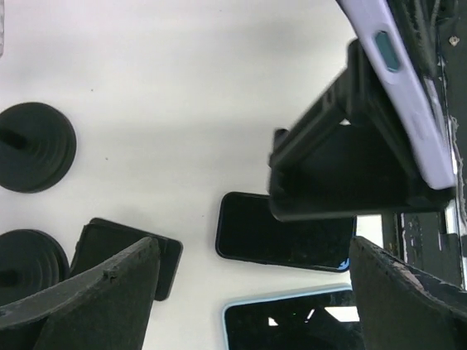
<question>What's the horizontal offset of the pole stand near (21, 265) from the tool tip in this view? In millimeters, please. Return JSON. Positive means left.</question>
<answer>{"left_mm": 266}</answer>
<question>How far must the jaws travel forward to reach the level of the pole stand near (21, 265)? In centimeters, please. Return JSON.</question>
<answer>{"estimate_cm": 12.0}</answer>
